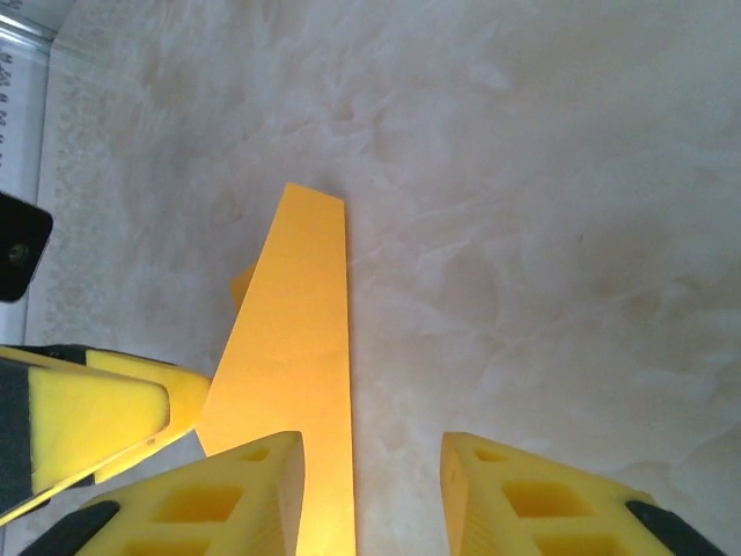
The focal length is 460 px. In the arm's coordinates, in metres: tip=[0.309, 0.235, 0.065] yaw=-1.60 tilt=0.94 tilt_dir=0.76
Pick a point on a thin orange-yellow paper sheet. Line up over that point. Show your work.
Thin orange-yellow paper sheet: at (281, 379)
Where the gripper would land: (505, 424)
Offset right in the picture ≈ -0.071 m
Offset up in the picture ≈ 0.011 m
Picture right, in the arm's axes = (cos(yaw), sin(yaw)) = (cos(-1.60), sin(-1.60)) = (-0.029, -1.000)
Picture up, in the arm's axes = (-sin(yaw), cos(yaw)) = (1.000, -0.029)
Move = offset right × picture right + offset up × picture up = -0.071 × (-0.029, -1.000) + 0.011 × (1.000, -0.029) = (0.013, 0.071) m
Goal = tip + move = (0.309, 0.235) + (0.013, 0.071) = (0.322, 0.306) m
Length of the move = √(0.013² + 0.071²) = 0.072 m
Lined up before the move (within 0.02 m)? 0.072 ≥ 0.02, so no
